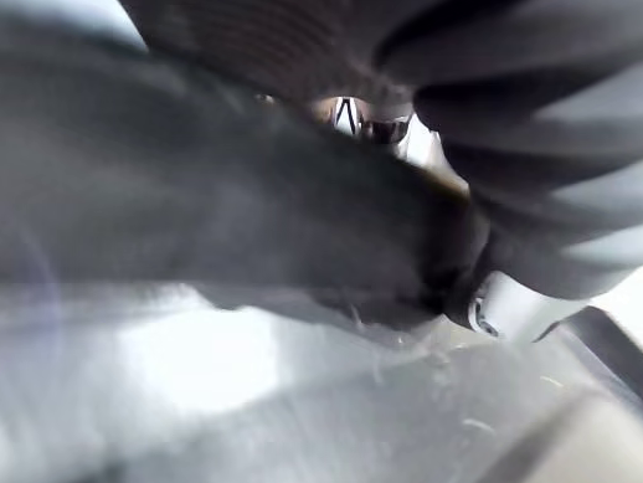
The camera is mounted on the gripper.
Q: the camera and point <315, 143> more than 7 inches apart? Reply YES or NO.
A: NO
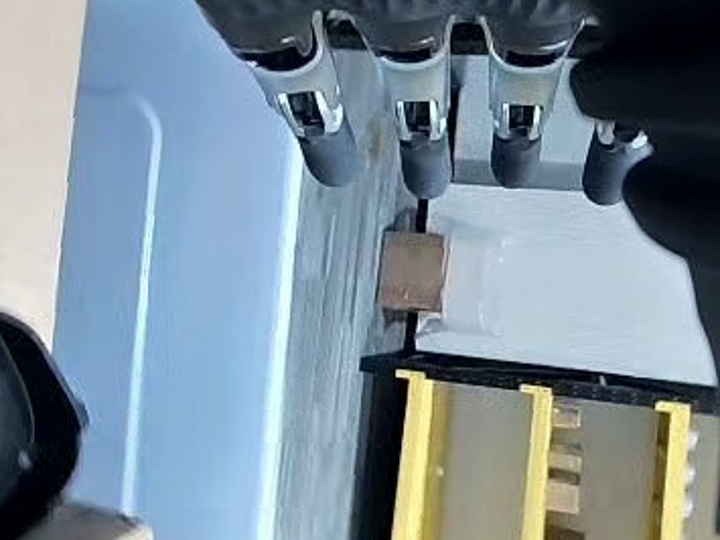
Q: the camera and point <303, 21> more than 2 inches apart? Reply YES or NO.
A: YES
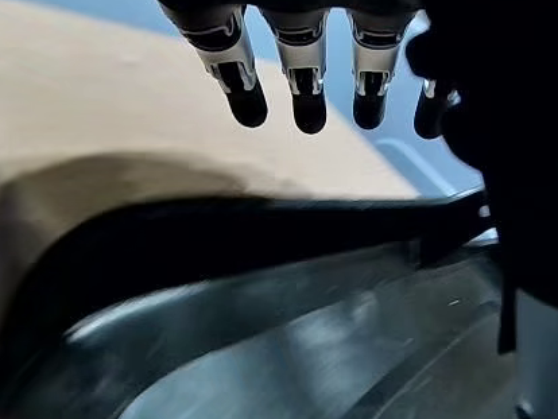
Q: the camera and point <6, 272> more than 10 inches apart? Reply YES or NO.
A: NO
